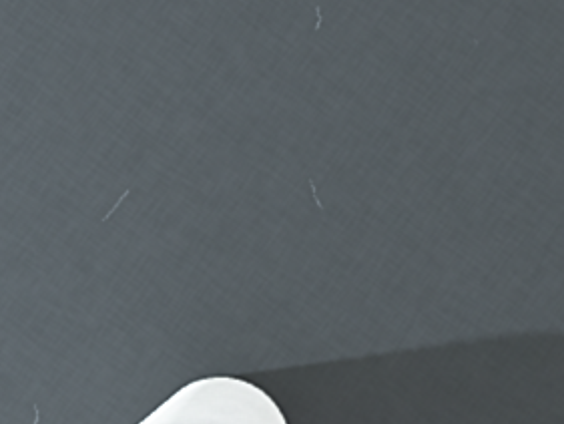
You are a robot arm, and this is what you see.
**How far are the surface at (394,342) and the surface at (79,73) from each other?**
My estimate is 185 mm.

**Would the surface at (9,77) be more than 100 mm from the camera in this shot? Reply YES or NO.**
YES.

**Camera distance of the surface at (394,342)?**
That's 304 mm.

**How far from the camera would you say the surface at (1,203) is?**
Close to 301 mm.

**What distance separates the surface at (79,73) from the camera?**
About 301 mm from the camera.

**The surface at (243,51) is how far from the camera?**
301 mm, roughly.

